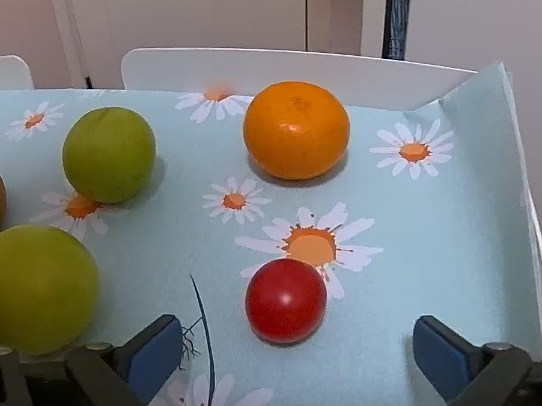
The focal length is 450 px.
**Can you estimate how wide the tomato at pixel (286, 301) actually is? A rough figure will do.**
0.03 m.

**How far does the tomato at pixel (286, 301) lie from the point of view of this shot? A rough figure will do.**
0.16 m.

